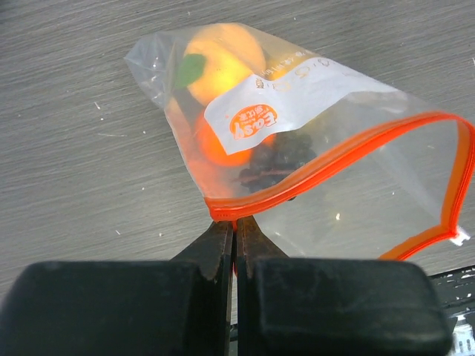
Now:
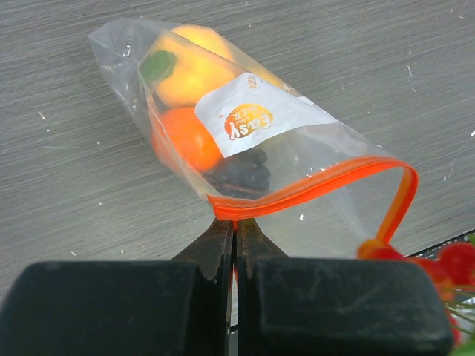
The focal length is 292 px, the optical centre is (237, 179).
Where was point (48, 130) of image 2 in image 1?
[102, 119]
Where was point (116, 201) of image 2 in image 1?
[157, 187]
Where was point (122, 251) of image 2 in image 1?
[160, 234]
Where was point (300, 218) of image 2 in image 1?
[337, 217]
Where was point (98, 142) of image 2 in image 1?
[144, 131]
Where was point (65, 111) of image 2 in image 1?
[117, 102]
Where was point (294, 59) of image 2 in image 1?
[339, 53]
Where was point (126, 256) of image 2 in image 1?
[162, 240]
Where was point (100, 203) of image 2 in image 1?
[143, 188]
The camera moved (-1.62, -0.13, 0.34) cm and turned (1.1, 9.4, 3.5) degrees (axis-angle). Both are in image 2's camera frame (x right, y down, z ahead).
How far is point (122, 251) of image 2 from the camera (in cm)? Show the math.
Same point in image 1: (160, 234)
Lens distortion: small
Corrected for the turn = (160, 234) rotated by (-1.1, -9.4, -3.5) degrees = (110, 250)
Shift in x = 110 - 122 = -12 px
Pixels from centre = 110 - 237 = -127 px
Depth = (focal length · move right - pixels from centre · move ahead) / shift = (292 · (-1.62) - (-127) · 0.34) / (-12) = (-473.04 - (-43.18)) / (-12) = -429.86 / (-12) = 35.8 cm
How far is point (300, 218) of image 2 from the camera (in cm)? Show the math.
Same point in image 1: (337, 217)
Lens distortion: small
Corrected for the turn = (337, 217) rotated by (-1.1, -9.4, -3.5) degrees = (288, 217)
Shift in x = 288 - 300 = -12 px
Pixels from centre = 288 - 237 = 51 px
Depth = (focal length · move right - pixels from centre · move ahead) / shift = (292 · (-1.62) - 51 · 0.34) / (-12) = (-473.04 - 17.34) / (-12) = -490.38 / (-12) = 40.9 cm
